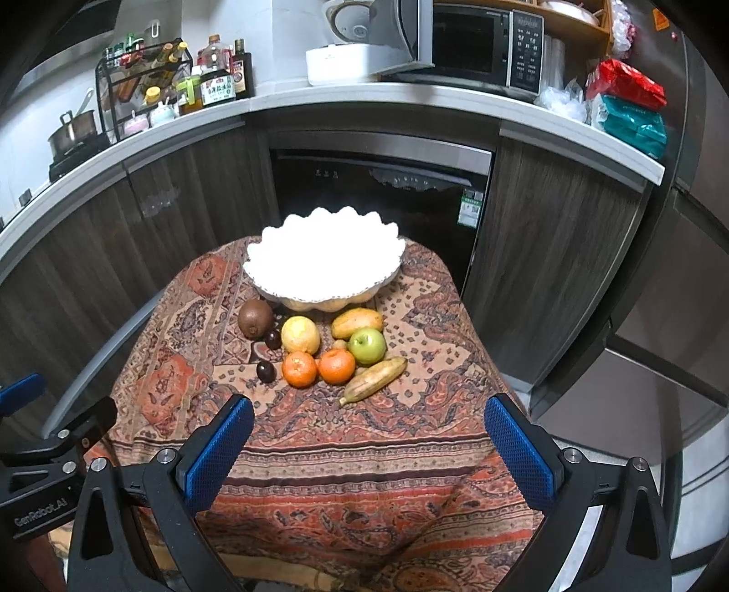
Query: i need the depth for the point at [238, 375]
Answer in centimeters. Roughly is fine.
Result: around 37 cm
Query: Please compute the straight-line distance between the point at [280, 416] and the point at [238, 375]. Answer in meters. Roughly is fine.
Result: around 0.10 m
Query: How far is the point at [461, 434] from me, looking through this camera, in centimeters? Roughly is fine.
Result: around 31 cm
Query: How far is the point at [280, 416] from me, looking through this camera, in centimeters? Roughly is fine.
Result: around 33 cm
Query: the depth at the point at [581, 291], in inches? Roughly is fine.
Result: around 20 in
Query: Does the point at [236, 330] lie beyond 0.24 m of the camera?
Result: yes
